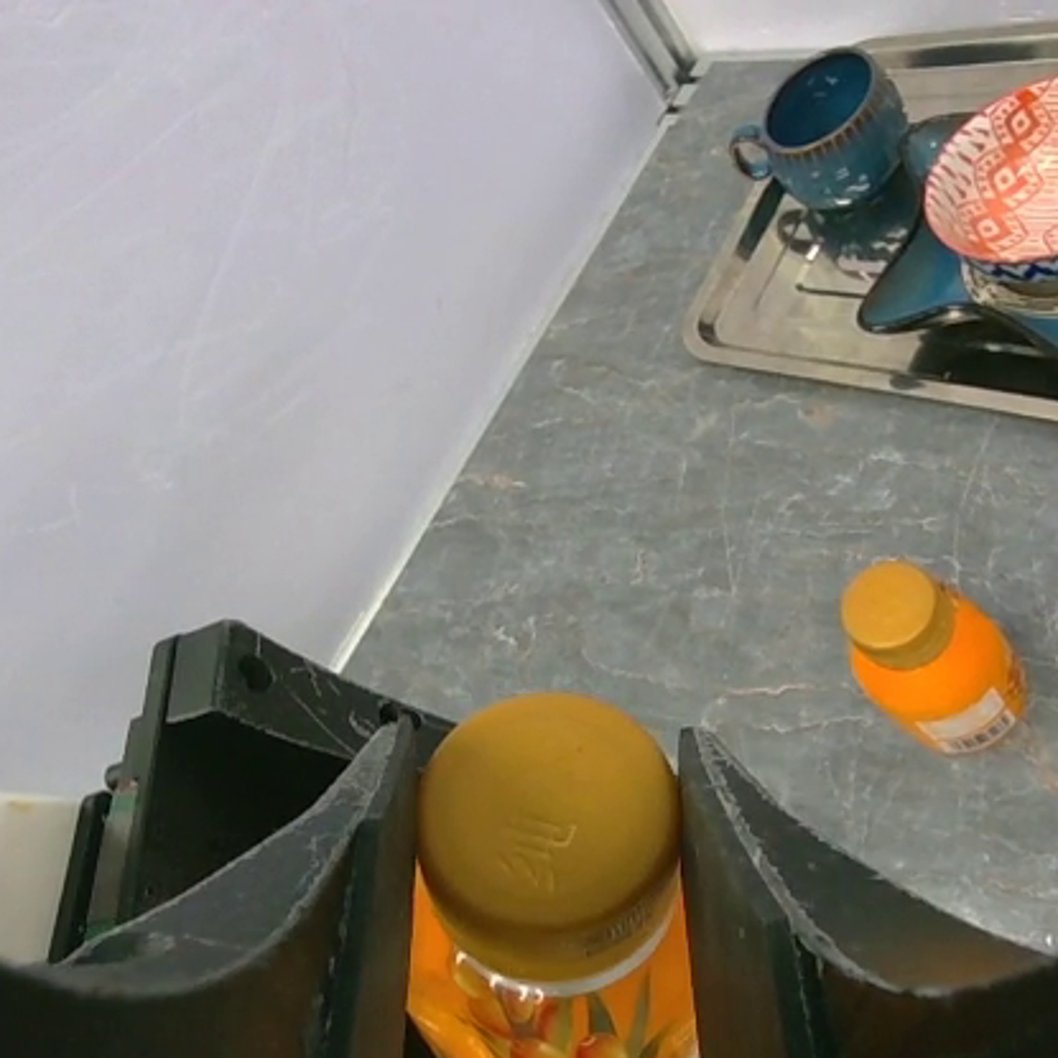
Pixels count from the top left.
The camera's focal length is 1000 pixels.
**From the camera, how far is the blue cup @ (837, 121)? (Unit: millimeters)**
630 mm

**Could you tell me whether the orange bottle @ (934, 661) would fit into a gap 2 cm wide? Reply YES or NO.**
NO

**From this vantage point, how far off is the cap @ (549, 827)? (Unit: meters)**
0.131 m

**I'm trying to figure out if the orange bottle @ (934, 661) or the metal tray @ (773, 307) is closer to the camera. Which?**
the orange bottle

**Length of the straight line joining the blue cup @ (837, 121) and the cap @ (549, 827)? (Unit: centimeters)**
62.9 cm

